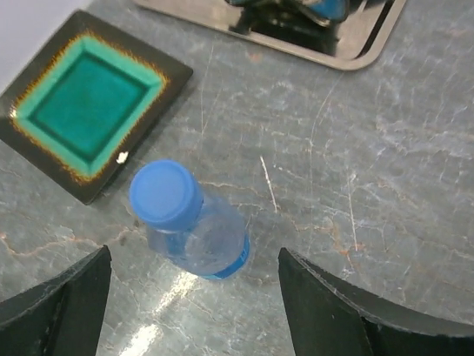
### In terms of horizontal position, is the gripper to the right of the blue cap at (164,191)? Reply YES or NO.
YES

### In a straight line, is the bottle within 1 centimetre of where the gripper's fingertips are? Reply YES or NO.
NO

